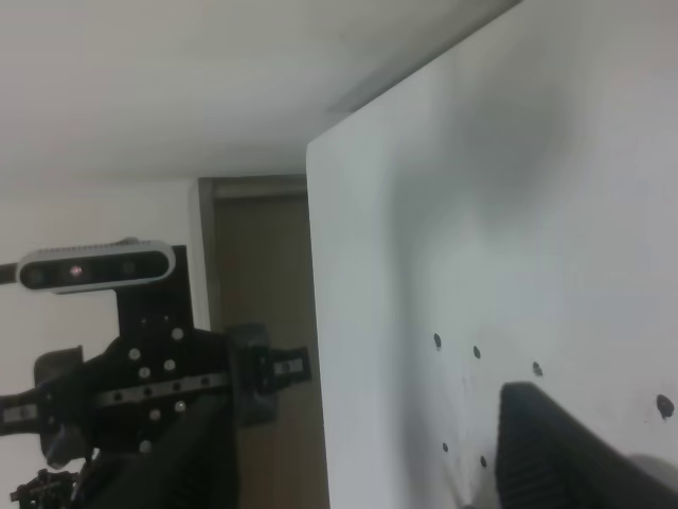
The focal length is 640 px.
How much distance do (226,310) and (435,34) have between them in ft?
2.10

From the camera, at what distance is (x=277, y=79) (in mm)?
499

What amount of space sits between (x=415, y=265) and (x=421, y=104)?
13.5 centimetres

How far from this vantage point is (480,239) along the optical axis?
0.44 metres

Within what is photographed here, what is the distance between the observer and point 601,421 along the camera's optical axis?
0.32 metres

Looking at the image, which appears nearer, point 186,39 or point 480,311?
point 186,39

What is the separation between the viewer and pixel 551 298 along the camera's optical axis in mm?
362

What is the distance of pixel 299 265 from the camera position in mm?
1020

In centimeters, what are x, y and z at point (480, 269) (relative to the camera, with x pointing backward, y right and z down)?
(-44.2, 9.9, 0.8)

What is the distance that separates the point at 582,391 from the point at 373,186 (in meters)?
0.35

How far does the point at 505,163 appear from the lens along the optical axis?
1.325ft

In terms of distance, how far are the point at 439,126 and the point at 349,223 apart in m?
0.25

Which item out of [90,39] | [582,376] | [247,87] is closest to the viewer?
[582,376]

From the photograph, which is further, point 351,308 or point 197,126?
point 351,308

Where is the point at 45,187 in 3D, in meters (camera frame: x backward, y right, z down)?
(-0.841, -0.381, -0.093)

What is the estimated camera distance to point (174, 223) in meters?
1.00

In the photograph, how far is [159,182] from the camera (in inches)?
35.67

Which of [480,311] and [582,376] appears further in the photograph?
[480,311]

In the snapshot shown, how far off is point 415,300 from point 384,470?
0.663 ft

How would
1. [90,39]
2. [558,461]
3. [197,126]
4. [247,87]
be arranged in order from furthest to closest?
[197,126], [247,87], [90,39], [558,461]

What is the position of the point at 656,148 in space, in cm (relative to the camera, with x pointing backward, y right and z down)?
(-28.2, 14.0, -4.8)

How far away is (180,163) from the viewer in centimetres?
78.3

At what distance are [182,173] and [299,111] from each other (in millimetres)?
300
